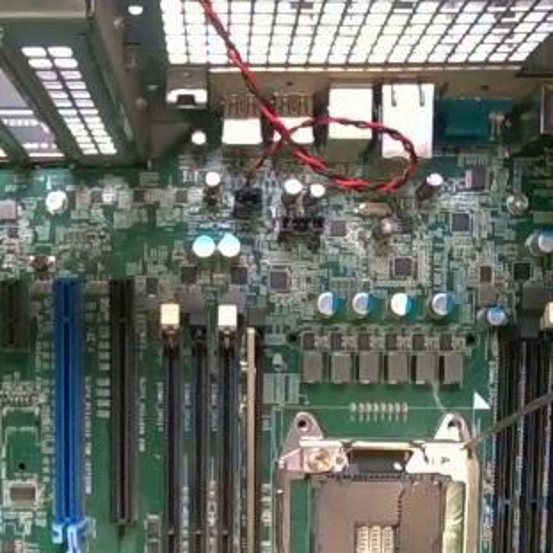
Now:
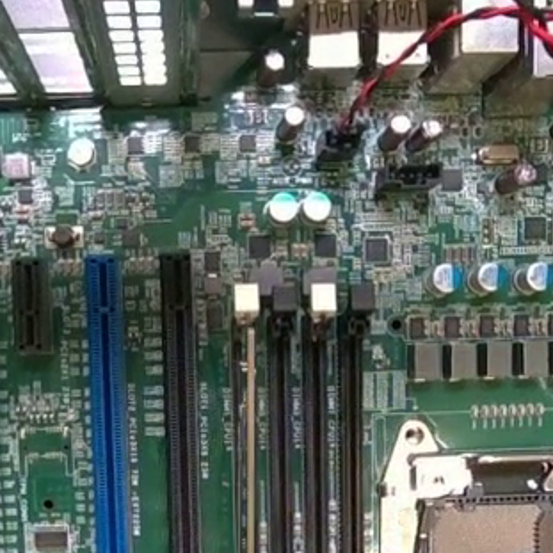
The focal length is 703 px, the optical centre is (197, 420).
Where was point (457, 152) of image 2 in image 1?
[343, 206]
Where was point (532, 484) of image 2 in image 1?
[397, 466]
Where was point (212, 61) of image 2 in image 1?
[163, 130]
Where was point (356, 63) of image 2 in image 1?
[258, 141]
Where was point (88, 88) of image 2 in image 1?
[60, 153]
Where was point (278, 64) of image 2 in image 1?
[201, 140]
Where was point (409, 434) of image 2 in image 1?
[301, 424]
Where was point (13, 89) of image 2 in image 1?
[5, 154]
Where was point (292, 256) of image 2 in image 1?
[213, 283]
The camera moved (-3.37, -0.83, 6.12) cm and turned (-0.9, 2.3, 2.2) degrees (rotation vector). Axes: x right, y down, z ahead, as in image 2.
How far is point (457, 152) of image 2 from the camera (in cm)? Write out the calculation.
Same point in image 1: (343, 206)
Lens distortion: small
Without the rotation = (343, 206) rotated by (0.9, -2.3, -2.2) degrees = (306, 191)
Shift in x = 306 - 457 = -151 px
Pixels from centre = 306 - 197 = 109 px
Depth = (focal length * move right - pixels from centre * move ahead) / shift = (703 * (-3.37) - 109 * 6.12) / (-151) = (-2369.11 - 667.08) / (-151) = -3036.19 / (-151) = 20.1 cm
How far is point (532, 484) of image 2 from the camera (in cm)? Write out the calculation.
Same point in image 1: (397, 466)
Lens distortion: small
Without the rotation = (397, 466) rotated by (0.9, -2.3, -2.2) degrees = (368, 447)
Shift in x = 368 - 532 = -164 px
Pixels from centre = 368 - 197 = 171 px
Depth = (focal length * move right - pixels from centre * move ahead) / shift = (703 * (-3.37) - 171 * 6.12) / (-164) = (-2369.11 - 1046.52) / (-164) = -3415.63 / (-164) = 20.8 cm
